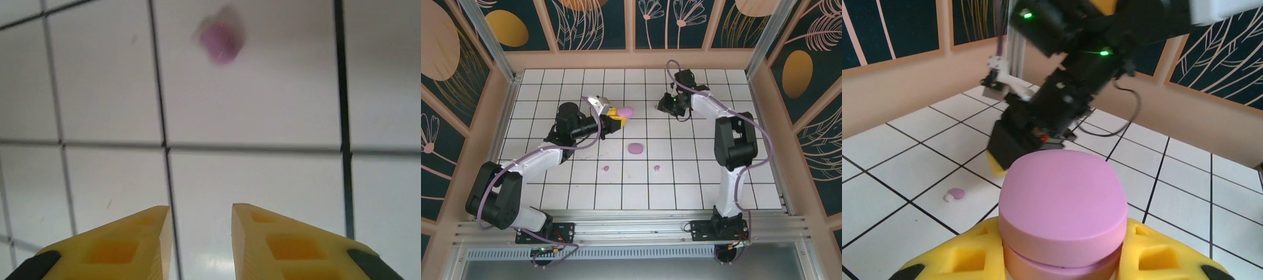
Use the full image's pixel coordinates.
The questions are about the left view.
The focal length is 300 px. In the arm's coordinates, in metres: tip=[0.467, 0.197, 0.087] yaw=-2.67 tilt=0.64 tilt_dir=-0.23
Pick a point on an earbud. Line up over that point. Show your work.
Earbud: at (220, 40)
Where the gripper would land: (268, 167)
Gap right in the picture ≈ -0.019 m
Gap up in the picture ≈ 0.064 m
Picture right, in the arm's axes = (cos(yaw), sin(yaw)) = (cos(-2.67), sin(-2.67)) = (-0.891, -0.454)
Picture up, in the arm's axes = (-sin(yaw), cos(yaw)) = (0.454, -0.891)
Move = gap right * picture right + gap up * picture up = -0.019 * (-0.891, -0.454) + 0.064 * (0.454, -0.891) = (0.046, -0.048) m
Goal = tip + move = (0.467, 0.197) + (0.046, -0.048) = (0.513, 0.149) m
Distance to move = sqrt(0.046^2 + (-0.048)^2) = 0.066 m
Lined up before the move (within 0.02 m)? 0.066 >= 0.02, so no
